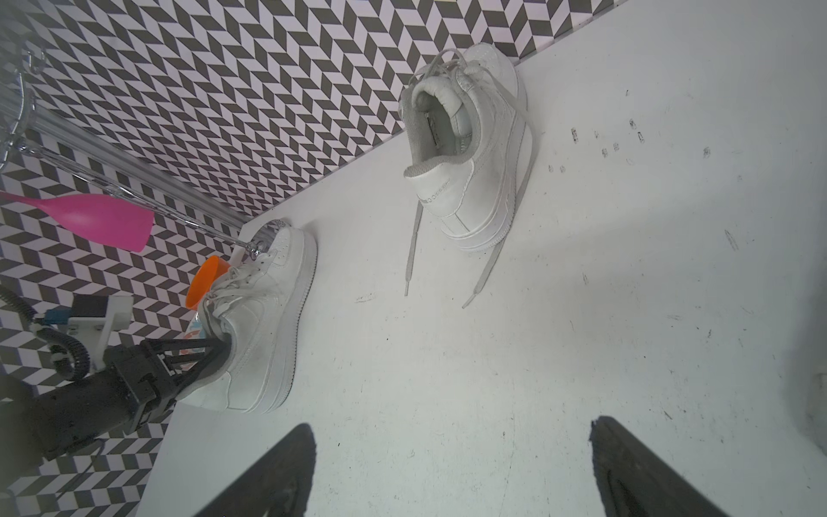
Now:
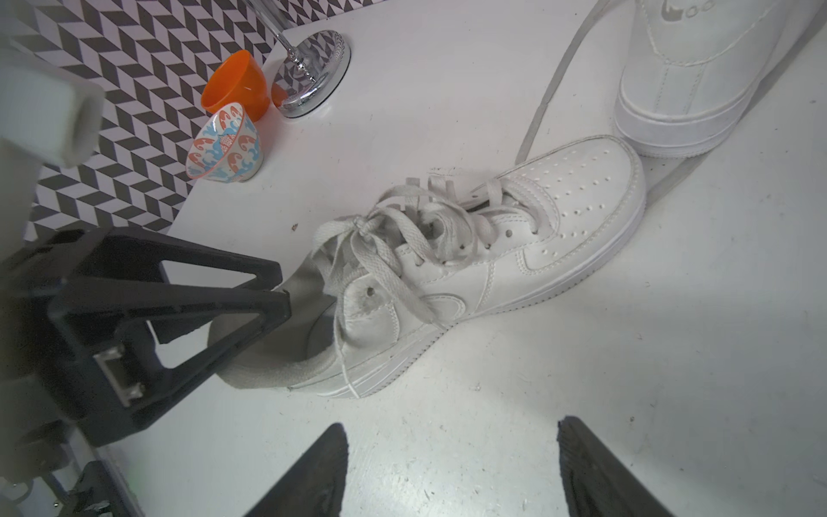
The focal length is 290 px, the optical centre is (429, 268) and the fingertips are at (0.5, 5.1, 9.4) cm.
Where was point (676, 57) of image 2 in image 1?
[441, 214]
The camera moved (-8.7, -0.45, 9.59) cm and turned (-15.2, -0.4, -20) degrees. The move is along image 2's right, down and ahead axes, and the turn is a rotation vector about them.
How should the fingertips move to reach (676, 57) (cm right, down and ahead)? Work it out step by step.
Match in image 1: (441, 214)
Lens distortion: small
With the camera's turn undone = (441, 214) rotated by (15.2, 0.4, 20) degrees = (478, 139)
Parallax in x = 478 - 676 = -198 px
Pixels from centre = 478 - 429 = 49 px
Depth = (focal length * move right - pixels from centre * move ahead) / parallax = (290 * (-8.7) - 49 * 9.59) / (-198) = (-2523 - 469.91) / (-198) = -2992.91 / (-198) = 15.1 cm
Right of the camera: about 12.9 cm
Down from the camera: about -10.3 cm
From the fingertips = (right, down, depth) - fingertips = (12.9, -10.3, 15.1) - (0.5, 5.1, 9.4) = (12.4, -15.4, 5.7) cm
Between the fingers? no
